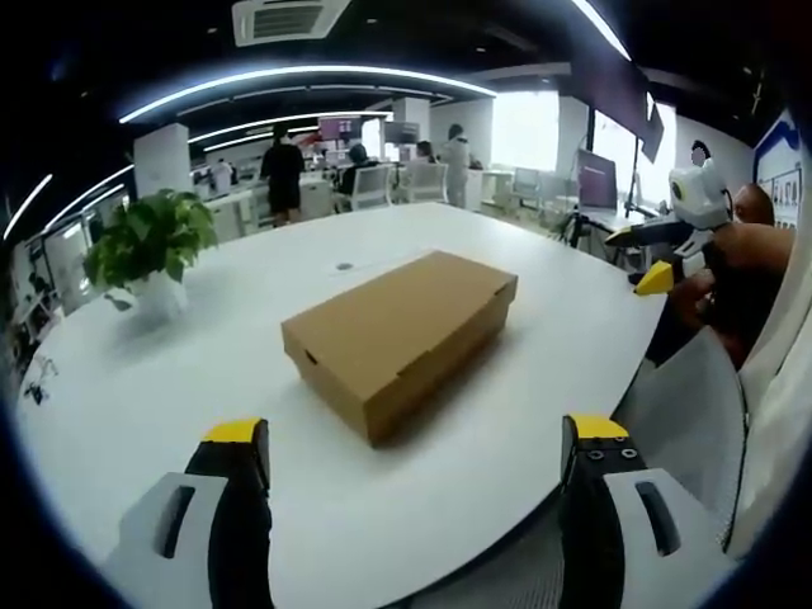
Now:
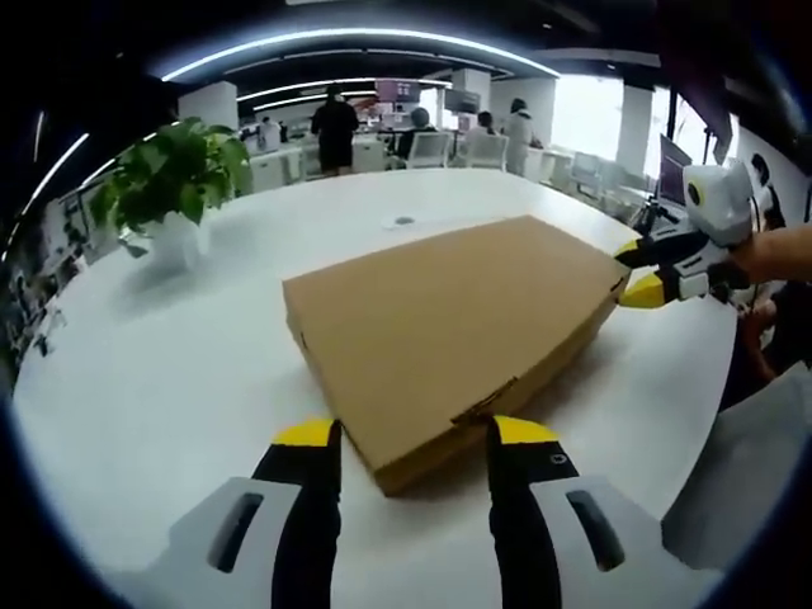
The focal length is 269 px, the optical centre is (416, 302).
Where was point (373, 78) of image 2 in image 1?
[317, 113]
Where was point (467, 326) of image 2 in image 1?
[371, 342]
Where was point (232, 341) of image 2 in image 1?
[223, 374]
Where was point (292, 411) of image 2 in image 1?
[275, 414]
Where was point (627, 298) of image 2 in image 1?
[502, 309]
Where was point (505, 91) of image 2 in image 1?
[444, 116]
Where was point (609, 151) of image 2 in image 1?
[548, 163]
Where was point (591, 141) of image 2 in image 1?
[530, 155]
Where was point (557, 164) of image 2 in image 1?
[498, 182]
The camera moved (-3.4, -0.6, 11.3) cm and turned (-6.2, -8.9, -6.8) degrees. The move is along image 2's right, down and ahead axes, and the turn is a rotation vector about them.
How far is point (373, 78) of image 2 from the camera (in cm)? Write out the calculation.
Same point in image 1: (317, 113)
Lens distortion: too large to triangulate
Depth ~ 469.3 cm
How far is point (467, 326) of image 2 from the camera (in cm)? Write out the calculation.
Same point in image 1: (371, 342)
Lens distortion: small
With the camera's turn undone = (371, 342) rotated by (6.2, 8.9, 6.8) degrees = (411, 309)
Parallax in x = 411 - 467 = -56 px
Pixels from centre = 411 - 416 = -5 px
Depth = (focal length * move right - pixels from centre * move ahead) / parallax = (269 * (-3.4) - (-5) * 11.3) / (-56) = (-914.6 - (-56.5)) / (-56) = -858.1 / (-56) = 15.3 cm
